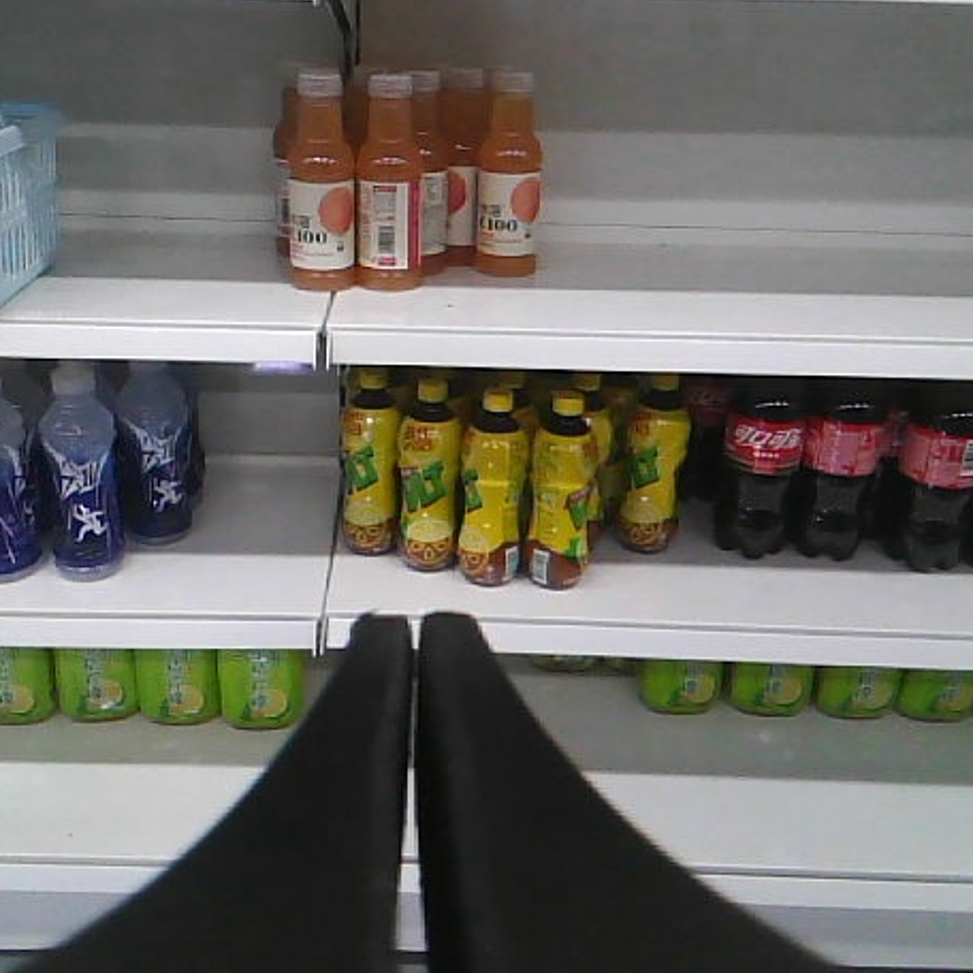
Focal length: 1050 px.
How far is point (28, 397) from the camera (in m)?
1.072
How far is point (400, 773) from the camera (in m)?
0.085
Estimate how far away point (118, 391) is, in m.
1.117
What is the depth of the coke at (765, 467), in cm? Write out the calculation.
Actual size ~ 7.3 cm
Endpoints: (723, 462), (795, 471)
Size in pixels = sqrt((795 - 723)**2 + (471 - 462)**2) = 73 px
Distance = focal length * actual size / size in pixels = 1050 * 7.3 / 73 = 105.0 cm
